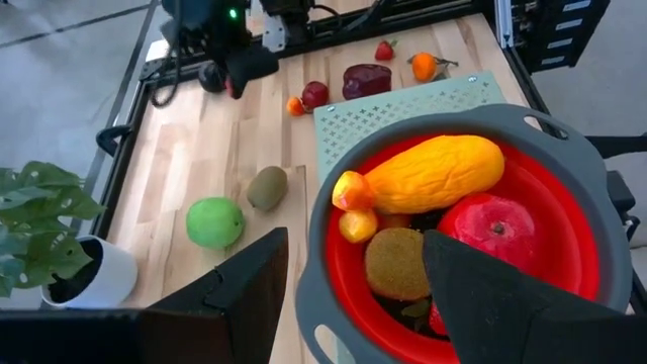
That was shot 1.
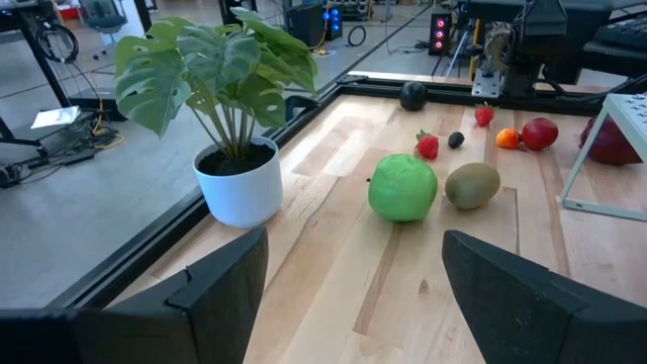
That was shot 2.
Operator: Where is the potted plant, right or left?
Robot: Left
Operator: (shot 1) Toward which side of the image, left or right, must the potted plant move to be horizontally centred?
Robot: Right
